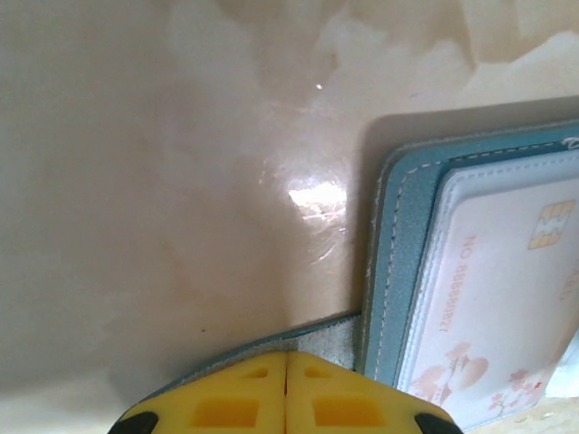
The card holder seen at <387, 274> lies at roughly 8 cm from the camera.
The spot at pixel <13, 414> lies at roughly 8 cm from the camera.
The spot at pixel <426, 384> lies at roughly 10 cm from the camera.
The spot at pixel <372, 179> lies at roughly 8 cm from the camera.
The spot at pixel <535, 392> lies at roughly 13 cm from the camera.
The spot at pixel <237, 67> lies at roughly 6 cm from the camera.
